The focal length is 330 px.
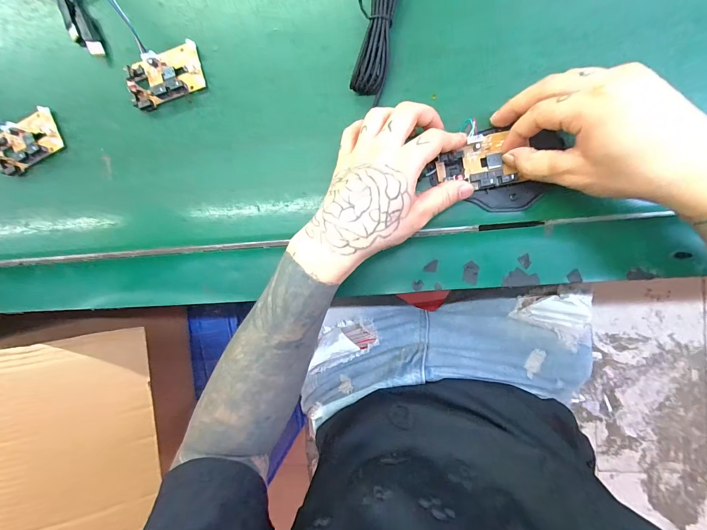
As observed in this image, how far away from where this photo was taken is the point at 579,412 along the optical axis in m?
0.992

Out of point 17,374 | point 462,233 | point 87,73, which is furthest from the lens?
point 17,374

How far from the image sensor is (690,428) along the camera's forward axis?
951 mm

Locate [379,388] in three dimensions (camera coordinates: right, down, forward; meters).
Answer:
(0.032, 0.150, 0.398)

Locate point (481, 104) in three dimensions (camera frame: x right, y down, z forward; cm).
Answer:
(11.3, -14.1, 28.8)

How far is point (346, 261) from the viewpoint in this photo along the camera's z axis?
23.6 cm

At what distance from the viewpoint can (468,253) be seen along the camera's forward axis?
0.292 metres

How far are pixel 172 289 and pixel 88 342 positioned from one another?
18.0cm

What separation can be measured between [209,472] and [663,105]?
0.399 metres

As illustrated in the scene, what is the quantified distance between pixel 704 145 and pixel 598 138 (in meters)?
0.056

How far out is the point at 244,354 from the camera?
0.860ft

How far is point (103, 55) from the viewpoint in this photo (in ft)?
1.107

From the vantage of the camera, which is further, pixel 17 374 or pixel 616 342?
pixel 616 342

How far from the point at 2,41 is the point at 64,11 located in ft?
0.292

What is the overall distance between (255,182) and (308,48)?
0.441ft

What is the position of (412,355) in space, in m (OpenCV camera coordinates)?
(0.074, 0.114, 0.411)

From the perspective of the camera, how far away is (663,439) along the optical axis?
0.970 metres

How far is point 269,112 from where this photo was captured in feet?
1.033

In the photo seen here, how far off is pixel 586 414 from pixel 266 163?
3.876ft

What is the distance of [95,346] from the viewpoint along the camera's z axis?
412mm

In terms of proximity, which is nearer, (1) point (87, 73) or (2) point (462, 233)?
(2) point (462, 233)

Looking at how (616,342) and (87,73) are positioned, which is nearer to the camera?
(87,73)

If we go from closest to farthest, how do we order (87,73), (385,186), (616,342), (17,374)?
(385,186) < (87,73) < (17,374) < (616,342)
